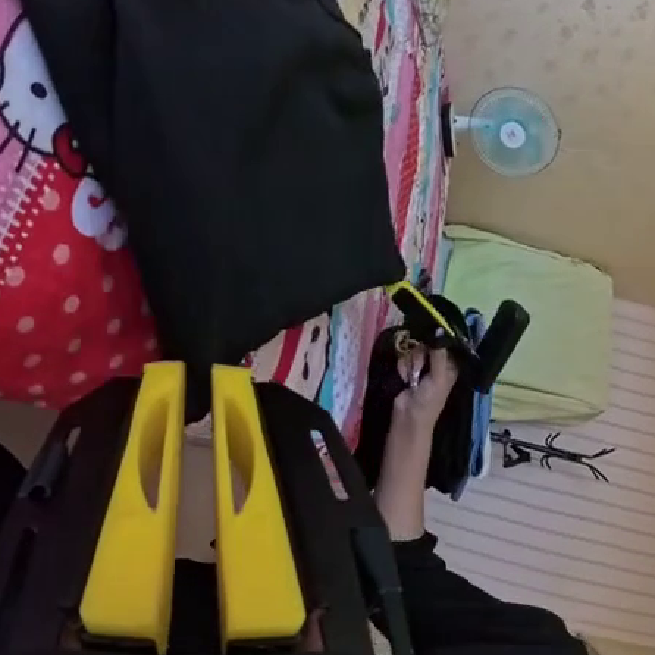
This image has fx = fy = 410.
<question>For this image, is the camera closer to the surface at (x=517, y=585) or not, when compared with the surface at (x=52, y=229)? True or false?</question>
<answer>False</answer>
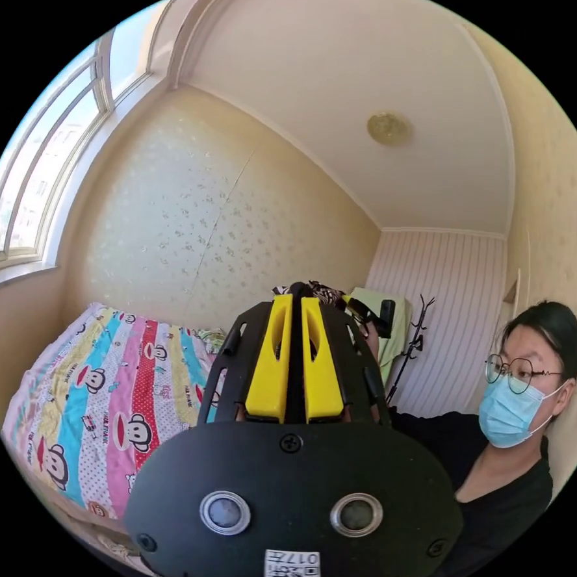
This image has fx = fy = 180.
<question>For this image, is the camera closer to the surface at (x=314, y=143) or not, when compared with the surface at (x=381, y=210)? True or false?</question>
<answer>True</answer>
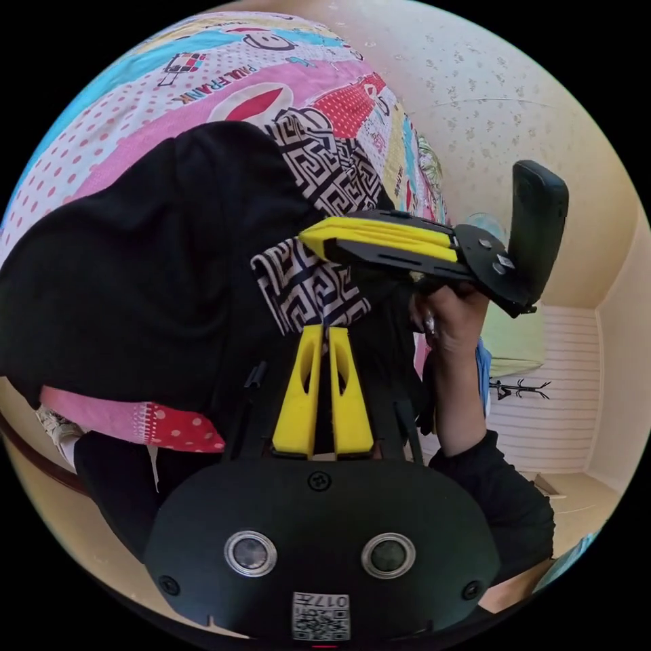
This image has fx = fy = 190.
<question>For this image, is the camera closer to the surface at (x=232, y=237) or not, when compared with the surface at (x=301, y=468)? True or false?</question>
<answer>False</answer>
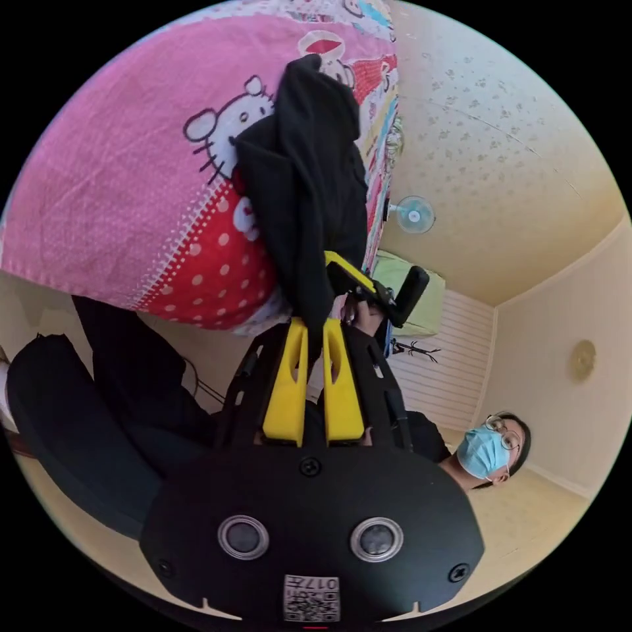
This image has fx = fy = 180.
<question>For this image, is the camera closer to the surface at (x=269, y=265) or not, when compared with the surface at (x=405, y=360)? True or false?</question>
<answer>True</answer>
